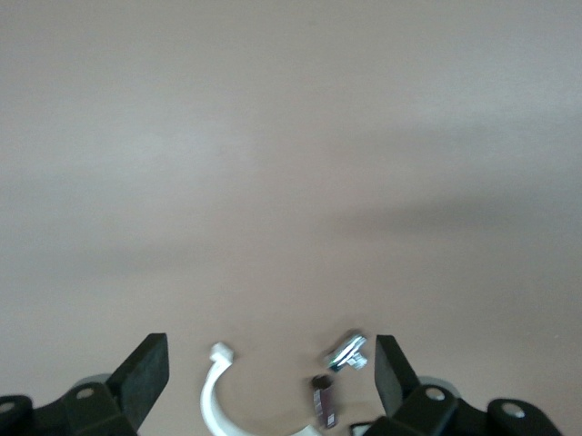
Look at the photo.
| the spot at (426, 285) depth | 44.0 centimeters |
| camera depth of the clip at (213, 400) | 48.0 centimeters |
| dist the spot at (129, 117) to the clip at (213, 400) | 38.2 centimeters |
